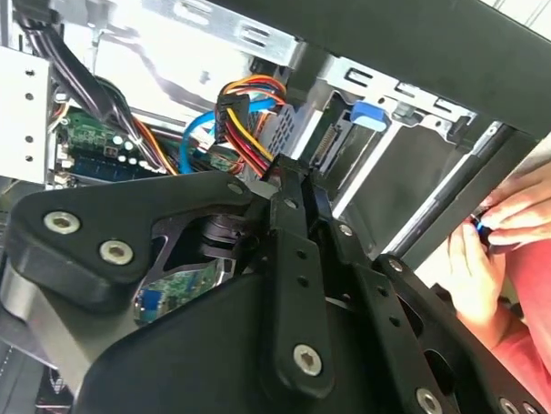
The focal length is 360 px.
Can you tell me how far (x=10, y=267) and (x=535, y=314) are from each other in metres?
0.731

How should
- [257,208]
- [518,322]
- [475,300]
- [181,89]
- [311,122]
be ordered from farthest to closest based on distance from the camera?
[518,322] > [475,300] > [181,89] > [311,122] > [257,208]

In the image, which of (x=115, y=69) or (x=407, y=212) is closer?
(x=407, y=212)

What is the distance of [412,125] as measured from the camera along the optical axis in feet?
0.595

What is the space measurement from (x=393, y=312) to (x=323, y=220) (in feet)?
0.157

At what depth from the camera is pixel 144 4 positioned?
11.9 centimetres

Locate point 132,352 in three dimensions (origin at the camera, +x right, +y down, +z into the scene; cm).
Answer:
(-2.4, 2.4, 6.0)

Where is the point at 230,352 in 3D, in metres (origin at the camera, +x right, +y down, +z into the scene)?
(-0.008, 0.027, 0.068)

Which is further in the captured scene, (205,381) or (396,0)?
(396,0)

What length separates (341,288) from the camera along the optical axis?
0.347 feet

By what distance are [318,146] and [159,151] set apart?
134 millimetres

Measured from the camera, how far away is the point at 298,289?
8.1 cm

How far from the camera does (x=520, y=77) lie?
0.153 meters

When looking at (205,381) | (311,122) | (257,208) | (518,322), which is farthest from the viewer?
(518,322)

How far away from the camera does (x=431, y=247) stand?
0.221 meters

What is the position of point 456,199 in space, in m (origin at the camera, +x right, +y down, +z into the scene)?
(0.099, -0.004, 0.197)

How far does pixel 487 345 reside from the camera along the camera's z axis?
0.653 m

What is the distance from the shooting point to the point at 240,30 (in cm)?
12.9

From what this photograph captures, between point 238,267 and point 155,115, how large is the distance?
0.248 metres

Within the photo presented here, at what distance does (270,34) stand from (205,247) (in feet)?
0.266

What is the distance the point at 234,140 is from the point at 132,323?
0.348 feet

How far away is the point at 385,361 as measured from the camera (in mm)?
74
